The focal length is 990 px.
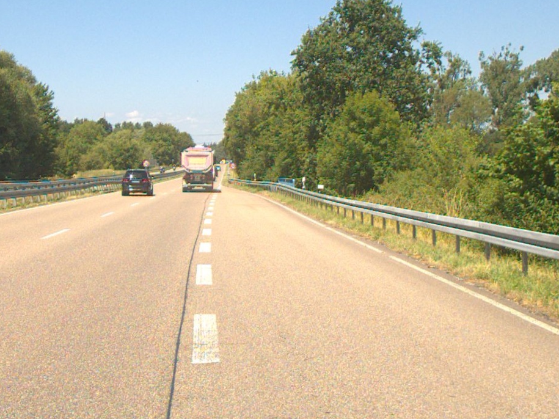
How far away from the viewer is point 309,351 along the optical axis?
875 centimetres

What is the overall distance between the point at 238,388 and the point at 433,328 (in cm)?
363

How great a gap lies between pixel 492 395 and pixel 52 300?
6256mm

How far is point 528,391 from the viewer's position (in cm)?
741

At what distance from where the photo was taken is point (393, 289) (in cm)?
1374

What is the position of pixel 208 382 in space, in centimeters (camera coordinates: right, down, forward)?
(-53, 122, 735)

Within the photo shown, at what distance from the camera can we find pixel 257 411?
21.4ft

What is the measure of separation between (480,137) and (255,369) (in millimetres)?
25946

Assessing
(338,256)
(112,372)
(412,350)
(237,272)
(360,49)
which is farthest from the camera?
(360,49)

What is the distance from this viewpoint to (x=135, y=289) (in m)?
13.0

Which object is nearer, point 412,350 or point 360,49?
point 412,350

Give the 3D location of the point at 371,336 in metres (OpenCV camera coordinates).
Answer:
(0.87, 1.16, 9.64)

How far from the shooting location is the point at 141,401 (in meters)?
6.68

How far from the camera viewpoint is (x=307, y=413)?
646cm

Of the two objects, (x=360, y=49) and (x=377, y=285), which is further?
(x=360, y=49)

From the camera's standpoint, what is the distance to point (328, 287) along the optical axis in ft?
45.0

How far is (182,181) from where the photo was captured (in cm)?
7829

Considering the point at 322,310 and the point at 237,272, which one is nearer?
the point at 322,310

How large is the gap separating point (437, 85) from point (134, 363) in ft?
174

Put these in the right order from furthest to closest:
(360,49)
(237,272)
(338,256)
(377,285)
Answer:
1. (360,49)
2. (338,256)
3. (237,272)
4. (377,285)

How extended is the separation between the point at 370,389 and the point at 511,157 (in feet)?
45.3

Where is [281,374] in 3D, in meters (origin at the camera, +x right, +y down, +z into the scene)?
(0.01, 1.21, 7.73)

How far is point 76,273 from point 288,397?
8.53 metres
